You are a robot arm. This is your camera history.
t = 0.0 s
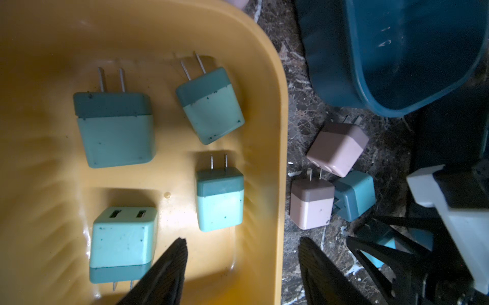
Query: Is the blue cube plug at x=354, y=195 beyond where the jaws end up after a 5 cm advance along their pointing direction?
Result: yes
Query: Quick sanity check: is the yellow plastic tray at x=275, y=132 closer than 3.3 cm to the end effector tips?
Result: no
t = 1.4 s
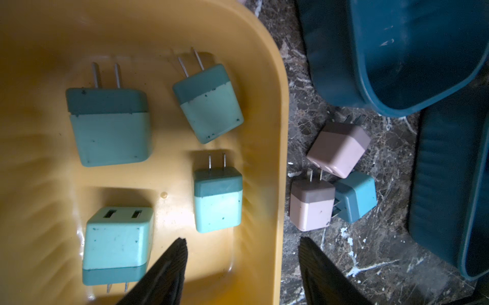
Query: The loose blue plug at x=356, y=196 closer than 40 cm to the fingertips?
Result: yes
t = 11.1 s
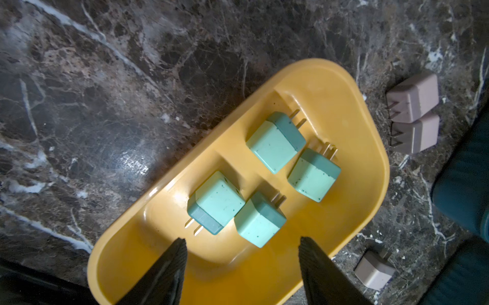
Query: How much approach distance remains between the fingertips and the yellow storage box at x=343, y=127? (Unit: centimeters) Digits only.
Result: 9.4
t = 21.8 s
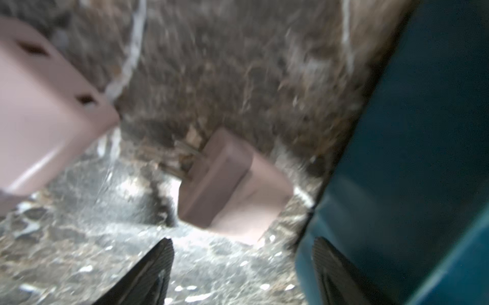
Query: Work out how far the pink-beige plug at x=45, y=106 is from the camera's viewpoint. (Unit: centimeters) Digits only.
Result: 5.0
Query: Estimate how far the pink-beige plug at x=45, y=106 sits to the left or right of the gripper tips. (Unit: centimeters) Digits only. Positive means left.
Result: 5.7
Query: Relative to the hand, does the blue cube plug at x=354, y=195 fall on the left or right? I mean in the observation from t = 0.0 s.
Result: right
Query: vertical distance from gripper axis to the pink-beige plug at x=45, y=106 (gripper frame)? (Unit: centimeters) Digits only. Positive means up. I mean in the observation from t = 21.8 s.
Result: 7.6
